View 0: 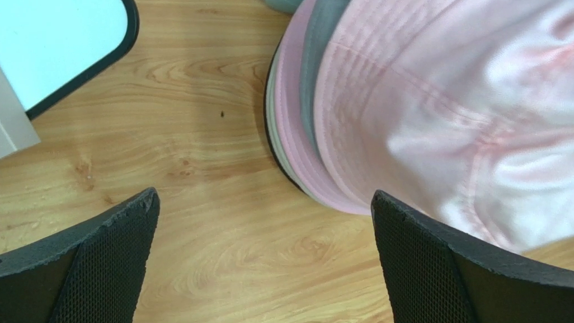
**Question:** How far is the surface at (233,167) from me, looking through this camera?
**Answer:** 0.379m

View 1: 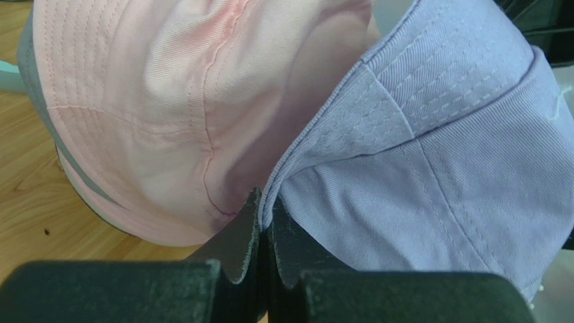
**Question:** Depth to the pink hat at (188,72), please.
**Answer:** 0.139m

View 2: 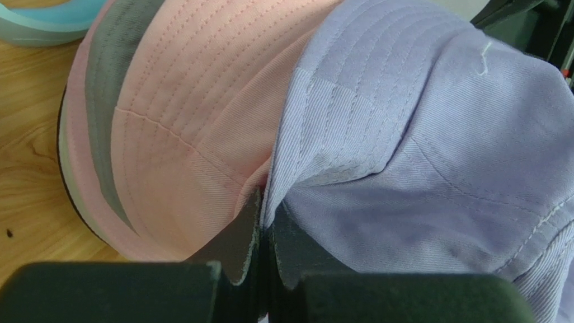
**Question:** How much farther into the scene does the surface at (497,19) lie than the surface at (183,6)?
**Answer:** 0.126m

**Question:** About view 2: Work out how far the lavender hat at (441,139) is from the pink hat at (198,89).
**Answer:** 0.095m

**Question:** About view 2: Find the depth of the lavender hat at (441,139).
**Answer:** 0.142m

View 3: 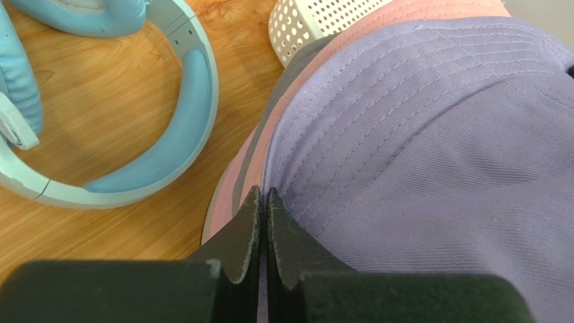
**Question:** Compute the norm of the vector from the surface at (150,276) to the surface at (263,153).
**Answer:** 0.111m

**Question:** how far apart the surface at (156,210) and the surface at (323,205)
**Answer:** 0.185m

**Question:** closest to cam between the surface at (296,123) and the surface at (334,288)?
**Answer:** the surface at (334,288)

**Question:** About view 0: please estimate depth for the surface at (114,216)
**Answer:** 0.107m

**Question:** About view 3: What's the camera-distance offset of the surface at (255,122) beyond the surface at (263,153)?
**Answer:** 0.220m

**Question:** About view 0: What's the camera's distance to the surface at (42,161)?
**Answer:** 0.299m

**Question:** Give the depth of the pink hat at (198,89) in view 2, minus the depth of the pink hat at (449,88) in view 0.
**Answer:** -0.063m

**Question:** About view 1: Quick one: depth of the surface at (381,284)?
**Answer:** 0.034m

